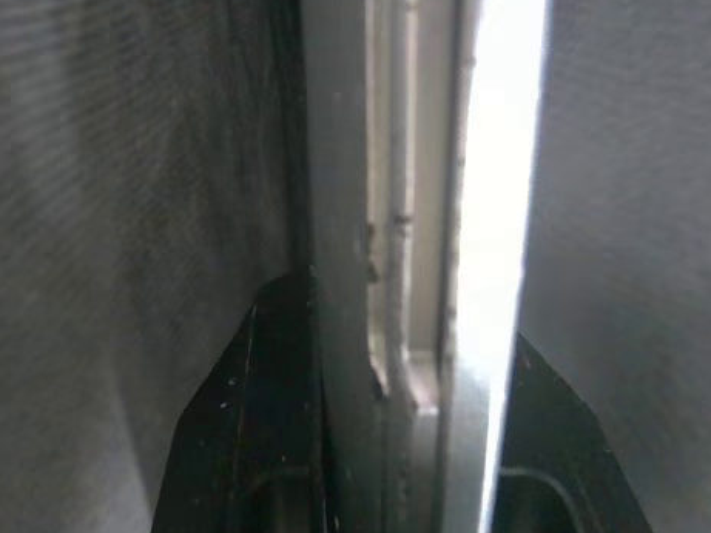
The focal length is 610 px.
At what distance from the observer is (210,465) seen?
0.202ft

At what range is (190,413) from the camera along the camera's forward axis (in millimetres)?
67

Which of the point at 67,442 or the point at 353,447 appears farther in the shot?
the point at 67,442

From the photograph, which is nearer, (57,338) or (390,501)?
(390,501)

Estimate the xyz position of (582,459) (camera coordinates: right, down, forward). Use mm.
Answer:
(23, 20, 65)

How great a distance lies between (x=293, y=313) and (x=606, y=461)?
38 millimetres

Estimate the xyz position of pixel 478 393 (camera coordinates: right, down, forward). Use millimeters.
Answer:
(11, 11, 56)

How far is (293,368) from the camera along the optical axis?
6.9 cm

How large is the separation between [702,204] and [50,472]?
4.02 inches

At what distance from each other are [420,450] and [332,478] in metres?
0.02

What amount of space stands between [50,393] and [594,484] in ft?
0.22

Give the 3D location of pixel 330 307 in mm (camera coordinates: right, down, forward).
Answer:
(-3, 4, 63)

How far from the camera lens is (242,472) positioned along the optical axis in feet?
0.20

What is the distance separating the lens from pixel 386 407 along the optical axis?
0.06m

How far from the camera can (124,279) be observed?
8.9 centimetres

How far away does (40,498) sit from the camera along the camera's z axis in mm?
84

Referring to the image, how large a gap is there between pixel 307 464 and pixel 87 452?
0.04 m

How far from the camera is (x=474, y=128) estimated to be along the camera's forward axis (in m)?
0.05

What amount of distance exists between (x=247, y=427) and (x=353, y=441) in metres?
0.01

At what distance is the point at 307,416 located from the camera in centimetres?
6.5
